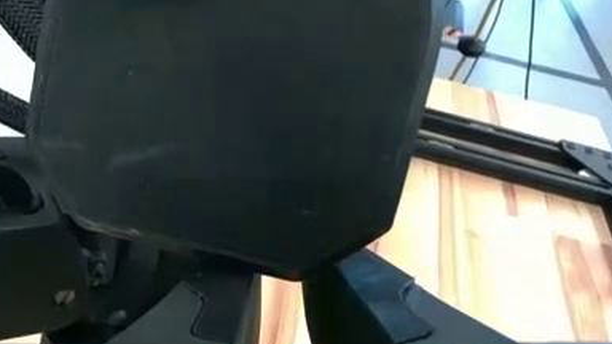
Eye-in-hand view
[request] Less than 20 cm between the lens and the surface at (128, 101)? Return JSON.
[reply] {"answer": true}
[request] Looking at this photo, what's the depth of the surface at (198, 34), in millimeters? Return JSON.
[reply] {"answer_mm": 75}
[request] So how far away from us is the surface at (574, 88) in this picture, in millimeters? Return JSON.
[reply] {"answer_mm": 2628}
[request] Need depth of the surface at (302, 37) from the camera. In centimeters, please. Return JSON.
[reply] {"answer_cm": 7.7}
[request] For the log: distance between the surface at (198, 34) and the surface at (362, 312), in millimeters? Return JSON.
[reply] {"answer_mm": 46}
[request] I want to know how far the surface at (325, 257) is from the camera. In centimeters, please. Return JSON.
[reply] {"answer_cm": 8.4}
